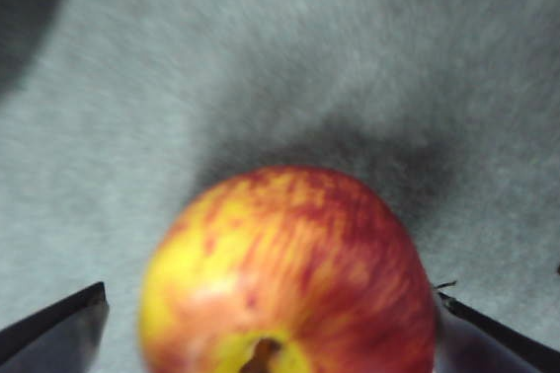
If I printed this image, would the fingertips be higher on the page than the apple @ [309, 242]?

no

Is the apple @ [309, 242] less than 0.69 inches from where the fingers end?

no

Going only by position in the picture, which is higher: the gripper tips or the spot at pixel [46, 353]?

the gripper tips

